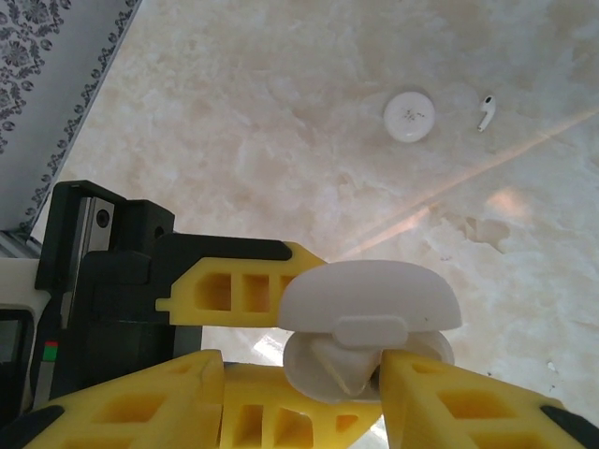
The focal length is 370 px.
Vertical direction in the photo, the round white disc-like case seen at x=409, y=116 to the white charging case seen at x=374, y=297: down.
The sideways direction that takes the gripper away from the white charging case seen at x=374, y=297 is left.
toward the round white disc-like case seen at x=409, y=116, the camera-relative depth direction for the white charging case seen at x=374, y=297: farther
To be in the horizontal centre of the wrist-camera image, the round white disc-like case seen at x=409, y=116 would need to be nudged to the left.
